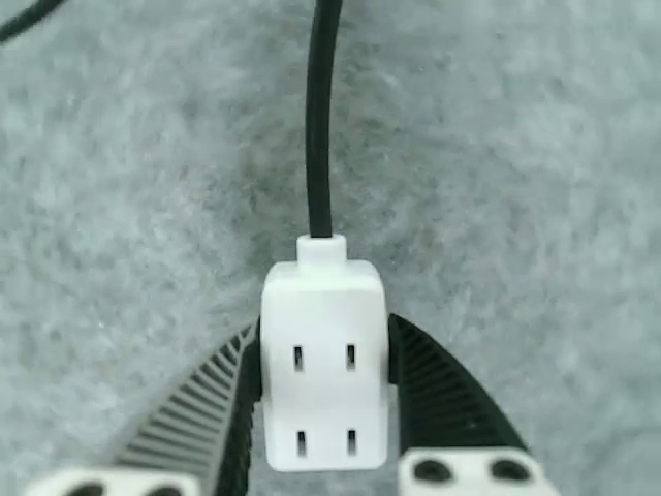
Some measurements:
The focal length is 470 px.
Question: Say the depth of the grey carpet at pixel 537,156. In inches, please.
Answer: The depth is 5.6 inches.

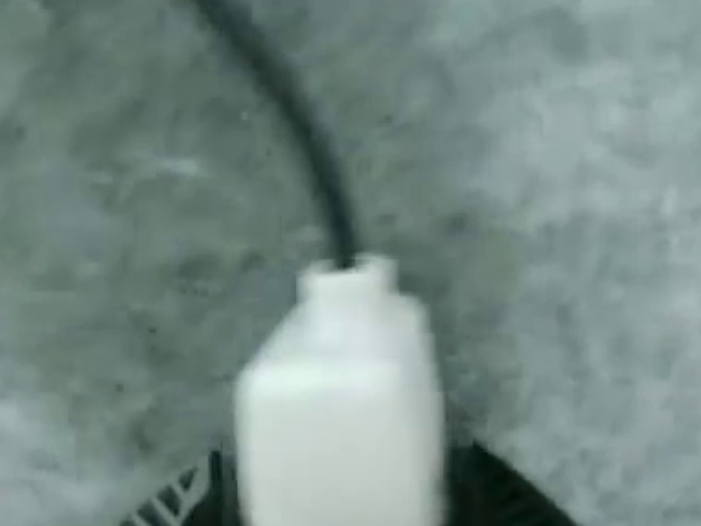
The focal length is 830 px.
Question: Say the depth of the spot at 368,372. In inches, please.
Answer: The depth is 3.9 inches.

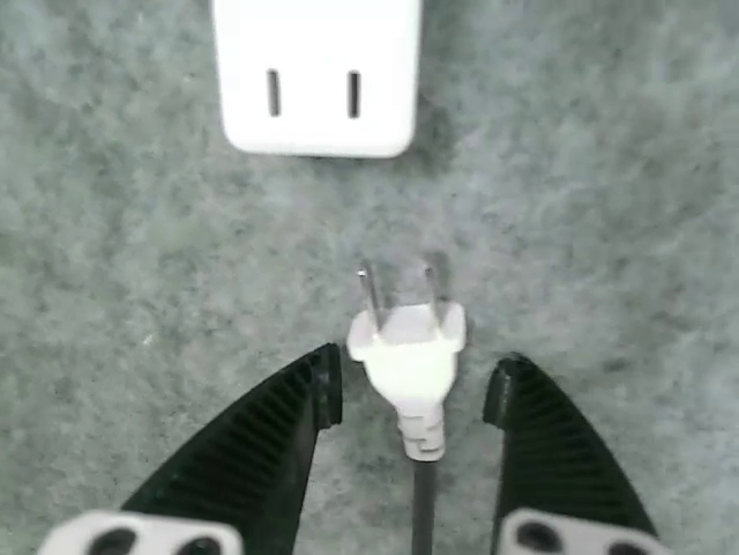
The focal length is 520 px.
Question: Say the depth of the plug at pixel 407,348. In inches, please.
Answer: The depth is 4.3 inches.

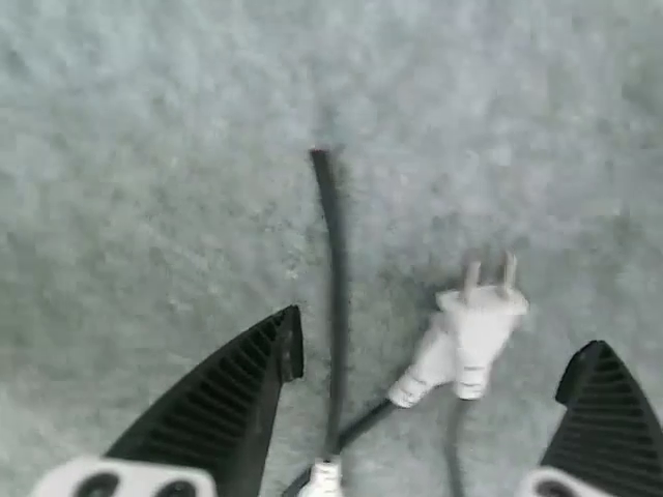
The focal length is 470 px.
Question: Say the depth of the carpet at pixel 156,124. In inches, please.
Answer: The depth is 5.5 inches.

